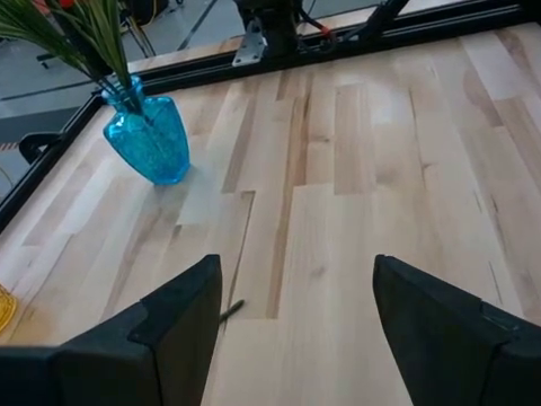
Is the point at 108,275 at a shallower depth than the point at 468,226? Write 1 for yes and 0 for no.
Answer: 0
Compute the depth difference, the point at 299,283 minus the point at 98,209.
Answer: -15.2 centimetres.
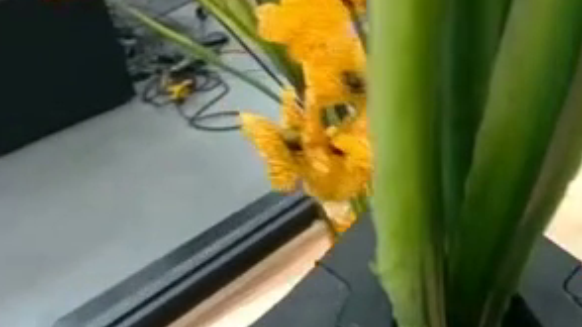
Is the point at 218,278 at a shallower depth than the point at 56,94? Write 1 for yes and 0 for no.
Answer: 1
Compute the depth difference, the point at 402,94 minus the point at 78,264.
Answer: -190.8 centimetres.
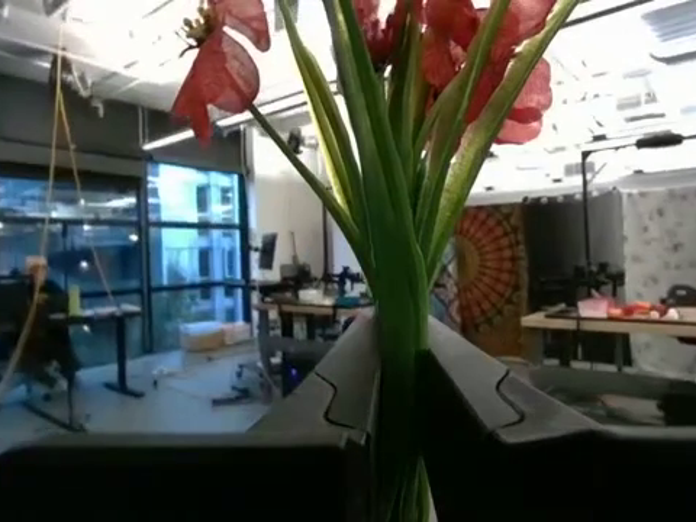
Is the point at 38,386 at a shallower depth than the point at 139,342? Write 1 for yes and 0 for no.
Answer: 1
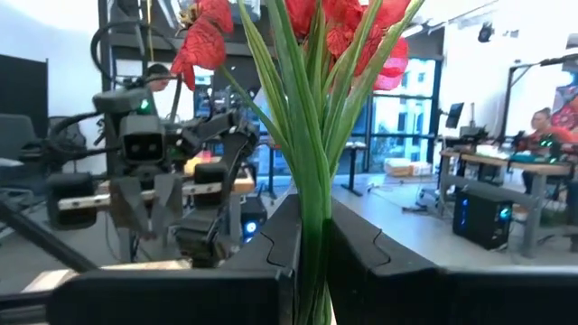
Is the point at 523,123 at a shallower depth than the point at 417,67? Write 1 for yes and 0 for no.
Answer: 1
